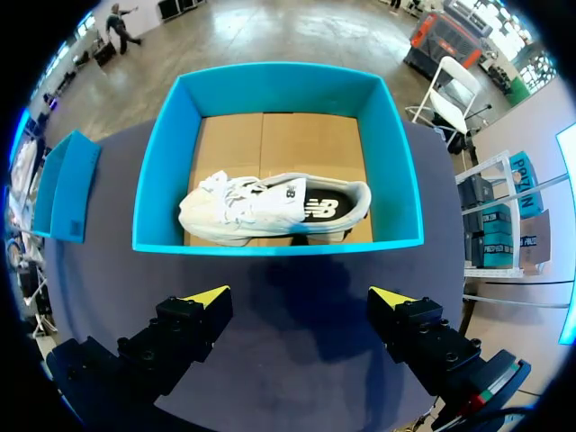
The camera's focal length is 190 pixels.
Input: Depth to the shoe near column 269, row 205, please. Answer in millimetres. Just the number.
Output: 220
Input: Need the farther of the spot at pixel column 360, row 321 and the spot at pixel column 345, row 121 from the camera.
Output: spot at pixel column 345, row 121
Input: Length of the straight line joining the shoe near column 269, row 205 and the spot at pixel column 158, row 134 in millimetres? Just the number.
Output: 206
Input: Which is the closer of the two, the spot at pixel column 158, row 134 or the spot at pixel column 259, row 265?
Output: spot at pixel column 158, row 134
